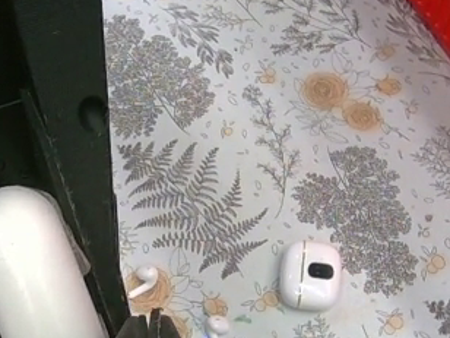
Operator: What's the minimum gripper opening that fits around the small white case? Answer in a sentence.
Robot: A gripper closing on the small white case needs an opening of about 4.5 cm.
